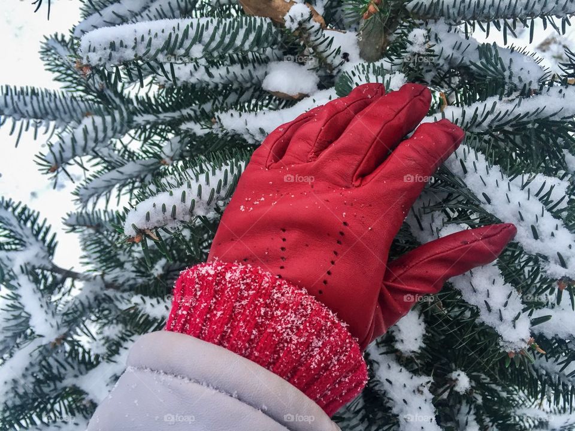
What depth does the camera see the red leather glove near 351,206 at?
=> I'd say 28.0 cm.
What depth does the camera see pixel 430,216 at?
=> I'd say 29.9 cm.
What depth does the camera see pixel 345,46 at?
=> I'd say 32.7 cm.
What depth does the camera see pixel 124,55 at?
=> I'd say 28.9 cm.
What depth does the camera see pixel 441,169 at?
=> I'd say 28.2 cm.
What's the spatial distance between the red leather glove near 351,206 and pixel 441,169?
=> Straight line: 5.1 cm.
